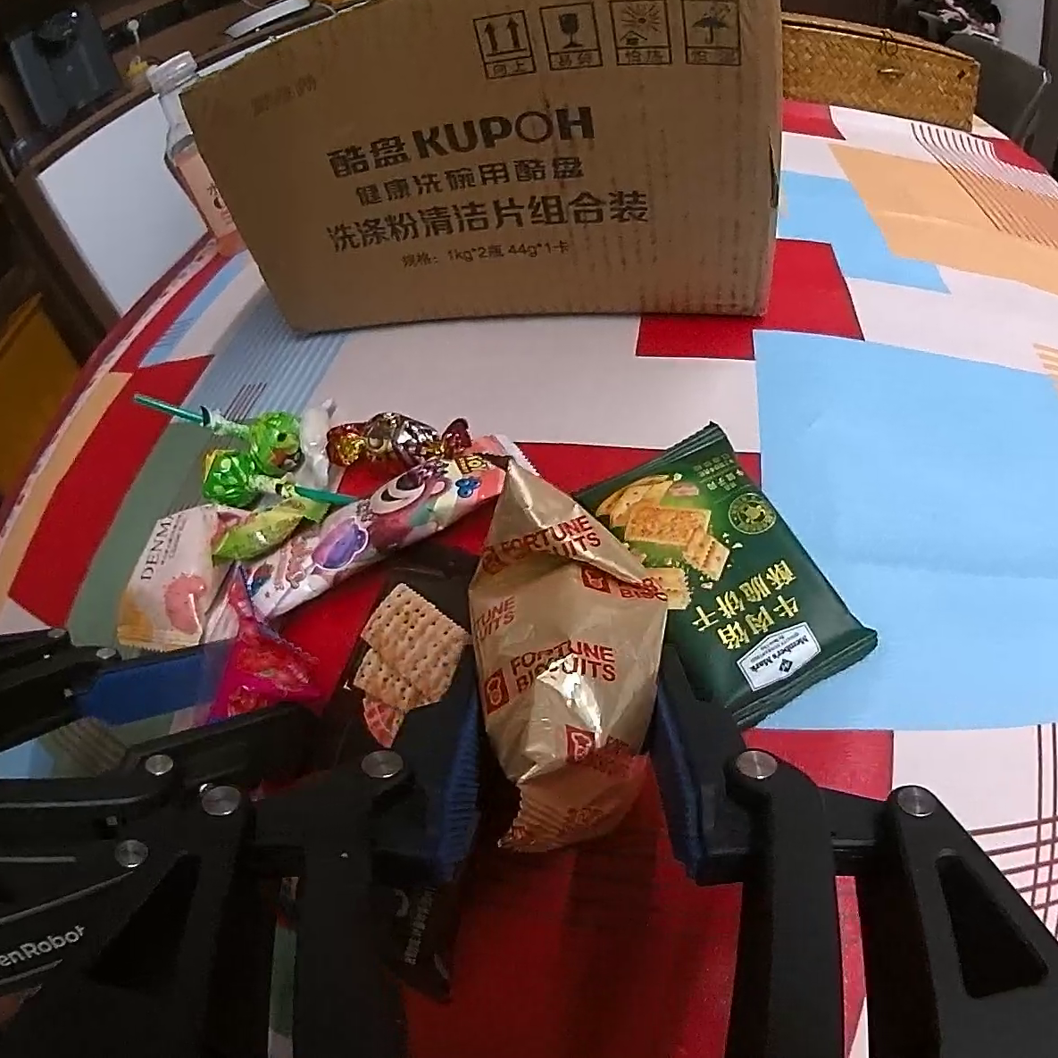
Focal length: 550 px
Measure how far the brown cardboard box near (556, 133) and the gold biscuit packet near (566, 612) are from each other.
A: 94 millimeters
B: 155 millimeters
B: 155 millimeters
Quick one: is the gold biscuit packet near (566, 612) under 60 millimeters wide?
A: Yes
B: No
A: Yes
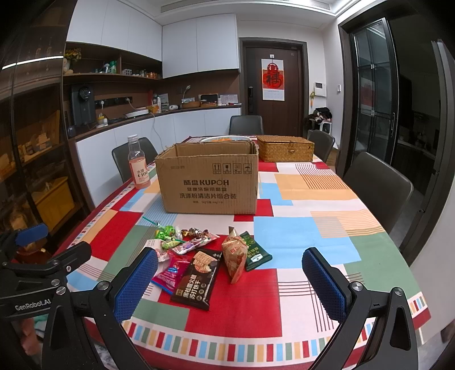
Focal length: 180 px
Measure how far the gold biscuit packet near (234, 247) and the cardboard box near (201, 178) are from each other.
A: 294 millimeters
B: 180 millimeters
B: 180 millimeters
